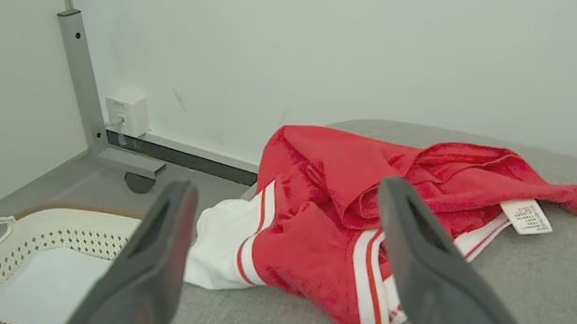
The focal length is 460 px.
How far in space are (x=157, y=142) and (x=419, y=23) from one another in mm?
643

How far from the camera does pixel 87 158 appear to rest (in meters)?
1.006

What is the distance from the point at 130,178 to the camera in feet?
3.186

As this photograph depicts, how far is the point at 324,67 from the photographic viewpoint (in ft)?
2.660

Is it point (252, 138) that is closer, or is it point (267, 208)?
point (267, 208)

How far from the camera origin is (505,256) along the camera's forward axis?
1.025 feet

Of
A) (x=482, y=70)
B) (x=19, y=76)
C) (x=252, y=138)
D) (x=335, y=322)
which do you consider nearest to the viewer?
(x=335, y=322)

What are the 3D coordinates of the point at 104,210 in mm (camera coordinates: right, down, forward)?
(-290, 78, 719)

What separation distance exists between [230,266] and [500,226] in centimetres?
18.8

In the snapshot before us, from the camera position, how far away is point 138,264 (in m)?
0.080

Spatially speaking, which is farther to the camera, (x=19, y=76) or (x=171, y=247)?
(x=19, y=76)

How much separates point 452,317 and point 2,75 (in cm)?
88.5

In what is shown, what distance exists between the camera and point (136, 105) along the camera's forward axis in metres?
1.025

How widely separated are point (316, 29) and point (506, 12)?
0.966ft

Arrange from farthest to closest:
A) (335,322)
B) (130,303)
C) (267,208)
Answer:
(267,208) > (335,322) > (130,303)

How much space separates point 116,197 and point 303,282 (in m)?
0.810

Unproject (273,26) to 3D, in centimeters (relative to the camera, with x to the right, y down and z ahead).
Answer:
(-2.6, -24.3, 81.8)

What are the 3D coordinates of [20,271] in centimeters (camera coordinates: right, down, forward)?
(-41.5, 17.0, 69.5)

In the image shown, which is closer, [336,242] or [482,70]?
[336,242]

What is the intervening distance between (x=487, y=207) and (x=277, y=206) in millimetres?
153

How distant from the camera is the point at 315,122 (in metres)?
0.865

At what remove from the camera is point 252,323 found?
28.2cm

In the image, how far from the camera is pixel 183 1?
87.5cm
